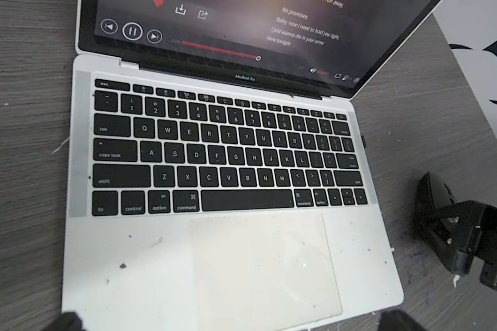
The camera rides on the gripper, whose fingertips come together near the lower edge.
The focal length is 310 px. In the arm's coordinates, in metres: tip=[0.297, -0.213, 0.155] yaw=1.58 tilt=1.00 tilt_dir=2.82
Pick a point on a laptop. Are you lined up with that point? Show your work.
Laptop: pixel (138, 296)
Going straight down, the gripper lands at: (132, 321)
Error right in the image ≈ 0.002 m
Error up in the image ≈ 0.014 m
Image right, in the arm's axes = (cos(yaw), sin(yaw)) = (cos(1.58), sin(1.58)) = (-0.009, 1.000)
Image up, in the arm's axes = (-sin(yaw), cos(yaw)) = (-1.000, -0.009)
Move = error right · image right + error up · image up = 0.002 · (-0.009, 1.000) + 0.014 · (-1.000, -0.009) = (-0.014, 0.002) m
New position = tip + move = (0.297, -0.213) + (-0.014, 0.002) = (0.283, -0.211) m
Length of the move = √((-0.014)² + 0.002²) = 0.014 m
Lined up (within 0.02 m)? 0.014 < 0.02, so yes
